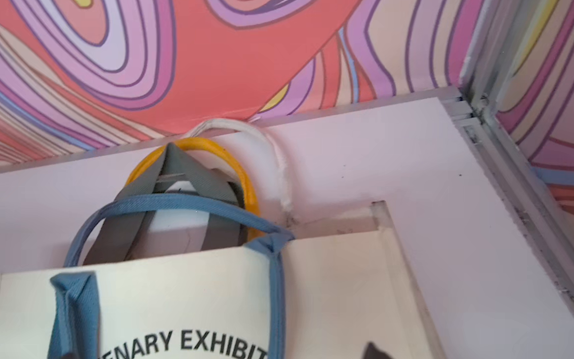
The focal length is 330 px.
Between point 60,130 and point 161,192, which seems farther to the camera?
point 60,130

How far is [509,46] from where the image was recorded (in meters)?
0.432

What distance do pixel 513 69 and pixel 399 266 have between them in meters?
0.310

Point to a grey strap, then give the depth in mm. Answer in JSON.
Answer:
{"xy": [173, 172], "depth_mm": 369}

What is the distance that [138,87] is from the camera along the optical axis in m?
0.437

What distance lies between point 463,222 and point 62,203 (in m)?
0.476

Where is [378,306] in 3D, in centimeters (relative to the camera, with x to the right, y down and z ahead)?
(6.2, 8.3, 24.9)

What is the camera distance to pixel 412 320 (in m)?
0.246

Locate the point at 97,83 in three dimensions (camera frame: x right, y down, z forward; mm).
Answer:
(-265, -125, 423)

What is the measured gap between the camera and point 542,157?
41.8 centimetres

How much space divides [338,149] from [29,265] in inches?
15.80

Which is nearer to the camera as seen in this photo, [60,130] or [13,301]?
[13,301]

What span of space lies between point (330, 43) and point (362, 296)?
11.68 inches

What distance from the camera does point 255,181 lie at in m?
0.402

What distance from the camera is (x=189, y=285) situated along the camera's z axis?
0.819 feet

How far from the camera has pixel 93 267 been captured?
25.4 centimetres

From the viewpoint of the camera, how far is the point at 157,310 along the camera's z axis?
0.244 m
